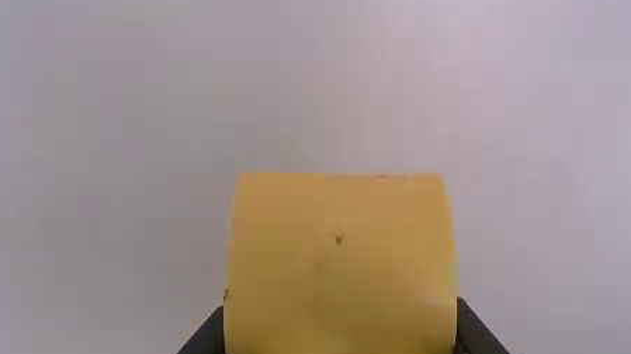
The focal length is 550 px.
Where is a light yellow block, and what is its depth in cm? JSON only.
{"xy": [342, 299], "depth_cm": 7.7}
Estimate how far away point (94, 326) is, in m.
0.183
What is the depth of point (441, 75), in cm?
16.1
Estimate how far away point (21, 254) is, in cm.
17.4
